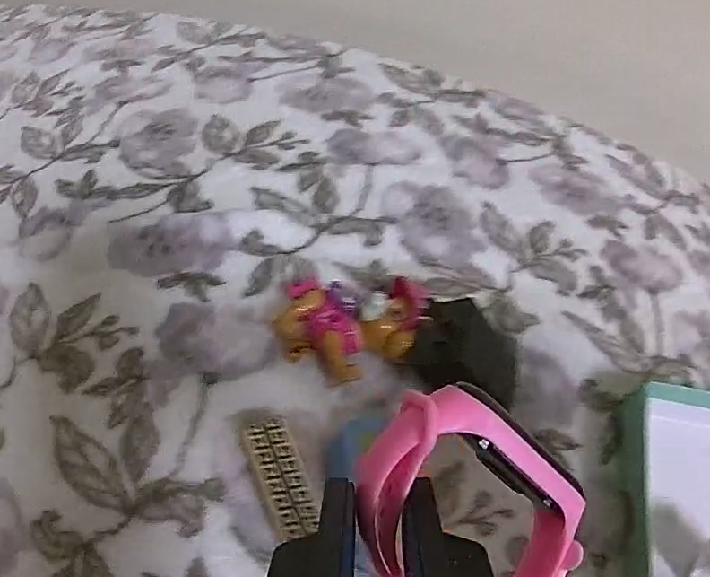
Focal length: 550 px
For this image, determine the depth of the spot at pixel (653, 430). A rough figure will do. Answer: about 11 inches
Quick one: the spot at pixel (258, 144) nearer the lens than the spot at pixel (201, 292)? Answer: no
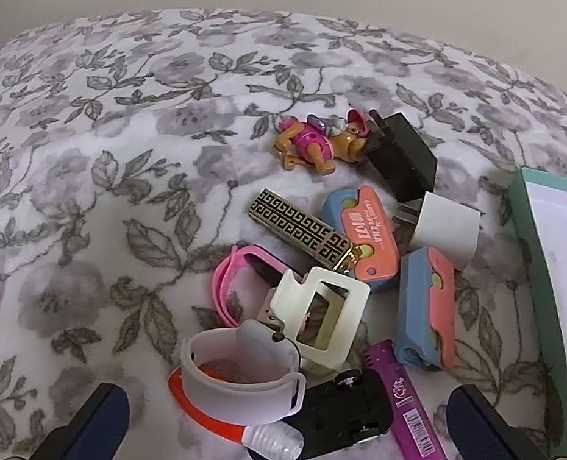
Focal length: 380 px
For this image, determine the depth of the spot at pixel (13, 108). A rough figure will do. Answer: about 14 inches
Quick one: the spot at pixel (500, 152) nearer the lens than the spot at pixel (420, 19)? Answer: yes
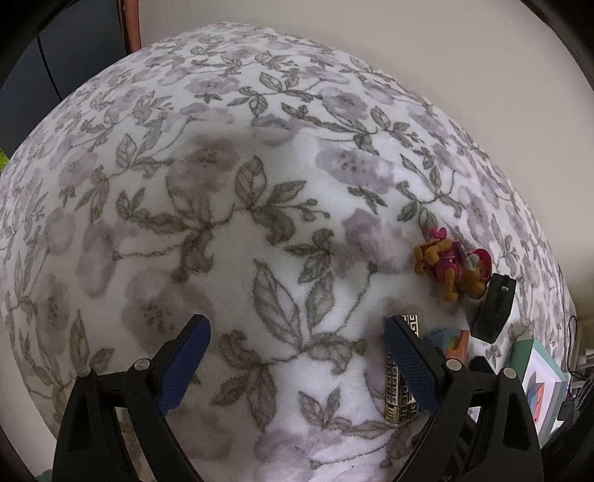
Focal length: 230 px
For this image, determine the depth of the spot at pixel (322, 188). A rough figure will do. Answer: about 7 inches
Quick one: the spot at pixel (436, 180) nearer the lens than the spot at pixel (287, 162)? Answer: no
